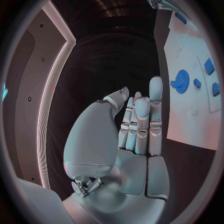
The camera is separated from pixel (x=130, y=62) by 63 cm.
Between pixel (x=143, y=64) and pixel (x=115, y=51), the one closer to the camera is pixel (x=143, y=64).
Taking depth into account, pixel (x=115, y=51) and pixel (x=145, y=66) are 42 cm apart.
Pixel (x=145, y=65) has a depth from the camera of 59 cm.
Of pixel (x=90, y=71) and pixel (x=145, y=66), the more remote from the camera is pixel (x=90, y=71).
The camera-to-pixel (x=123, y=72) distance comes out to 64 cm.
